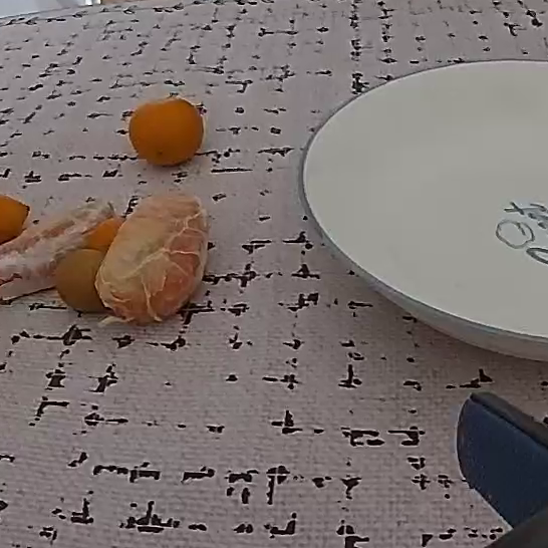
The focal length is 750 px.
Input: Could the gripper sweep through the whole left half of the photo and hit the peeled segment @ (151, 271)?
Options: yes | no
Output: yes
Input: Swinging the camera left or right would put the peeled segment farther from the centre of view. Which is it?
Options: right | left
Output: right
